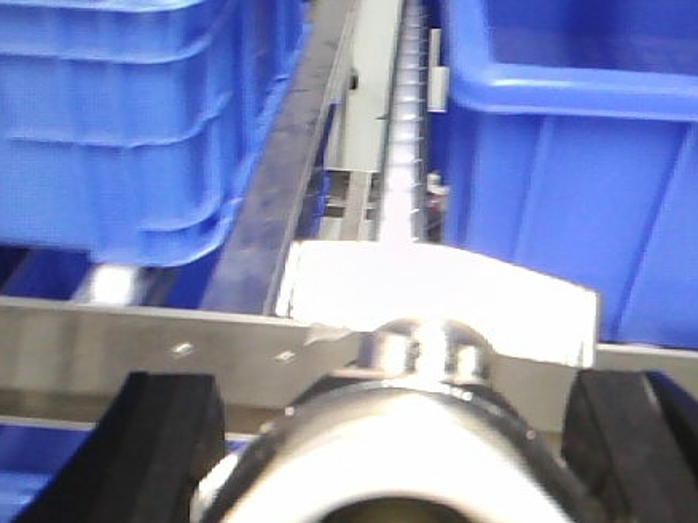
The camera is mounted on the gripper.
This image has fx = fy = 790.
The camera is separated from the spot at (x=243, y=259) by 0.459 m.
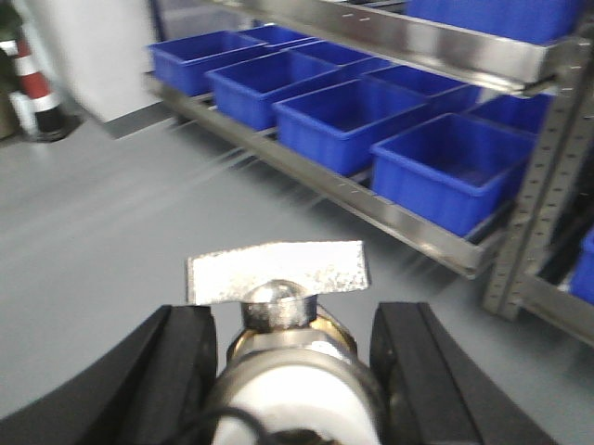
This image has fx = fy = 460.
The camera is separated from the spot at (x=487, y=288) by 1.370 m.
